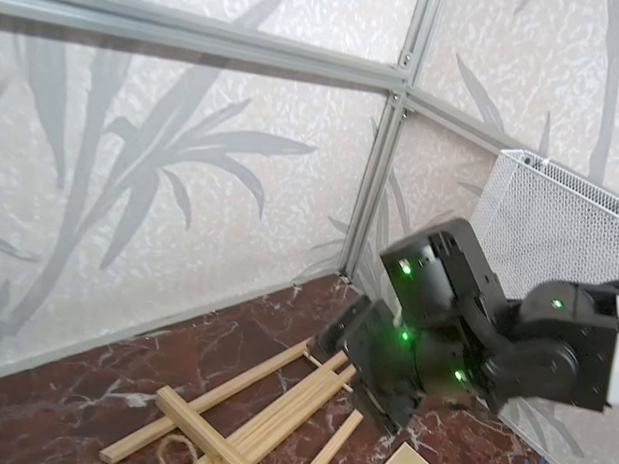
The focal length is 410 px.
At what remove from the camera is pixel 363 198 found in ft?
2.865

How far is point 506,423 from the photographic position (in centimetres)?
62.5

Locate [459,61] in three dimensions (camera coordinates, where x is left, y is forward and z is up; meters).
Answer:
(-0.261, 0.706, 0.273)

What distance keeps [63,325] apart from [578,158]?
0.752 metres

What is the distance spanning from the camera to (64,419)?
0.516 metres

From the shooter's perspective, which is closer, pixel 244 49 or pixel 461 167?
pixel 244 49

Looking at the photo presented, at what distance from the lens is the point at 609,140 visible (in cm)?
53.9

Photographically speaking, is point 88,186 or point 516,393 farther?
point 88,186

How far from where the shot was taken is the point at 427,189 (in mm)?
785

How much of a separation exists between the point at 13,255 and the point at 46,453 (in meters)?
0.206

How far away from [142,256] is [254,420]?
0.268 metres

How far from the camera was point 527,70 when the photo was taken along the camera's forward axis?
24.42 inches

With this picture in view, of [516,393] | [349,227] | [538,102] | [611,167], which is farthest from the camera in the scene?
[349,227]

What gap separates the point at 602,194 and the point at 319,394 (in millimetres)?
483

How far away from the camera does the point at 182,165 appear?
24.17 inches

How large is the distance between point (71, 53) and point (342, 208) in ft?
1.644

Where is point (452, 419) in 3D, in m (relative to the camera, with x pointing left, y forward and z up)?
(-0.228, 0.612, -0.283)

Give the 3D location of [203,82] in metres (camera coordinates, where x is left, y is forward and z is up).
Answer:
(0.124, 0.580, 0.171)

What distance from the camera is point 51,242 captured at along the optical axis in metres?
0.559

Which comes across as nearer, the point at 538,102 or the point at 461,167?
the point at 538,102

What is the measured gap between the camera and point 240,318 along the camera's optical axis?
0.713 metres

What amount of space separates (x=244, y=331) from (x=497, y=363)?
1.638 feet

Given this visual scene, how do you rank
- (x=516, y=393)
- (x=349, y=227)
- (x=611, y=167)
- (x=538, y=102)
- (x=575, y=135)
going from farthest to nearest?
1. (x=349, y=227)
2. (x=538, y=102)
3. (x=575, y=135)
4. (x=611, y=167)
5. (x=516, y=393)
